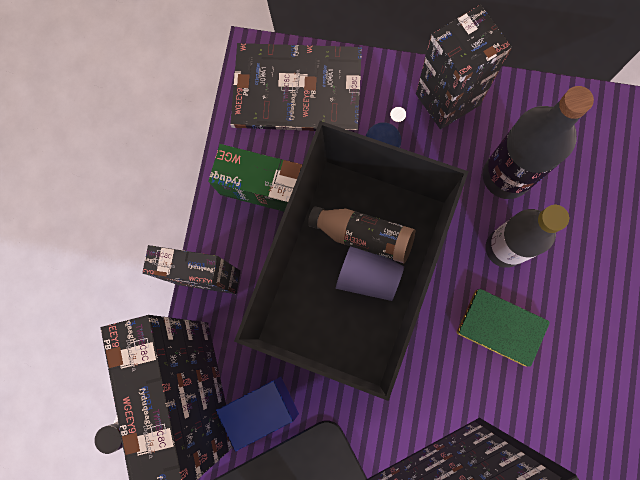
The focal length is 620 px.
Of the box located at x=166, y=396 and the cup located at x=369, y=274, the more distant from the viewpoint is the cup.
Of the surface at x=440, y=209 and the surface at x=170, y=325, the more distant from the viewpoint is the surface at x=440, y=209.
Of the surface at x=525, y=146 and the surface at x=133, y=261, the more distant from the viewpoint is the surface at x=133, y=261.
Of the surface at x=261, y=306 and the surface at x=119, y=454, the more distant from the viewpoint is the surface at x=119, y=454.
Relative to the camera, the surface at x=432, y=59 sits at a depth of 83.0 cm.
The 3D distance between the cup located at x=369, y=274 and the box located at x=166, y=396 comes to 33.4 cm.
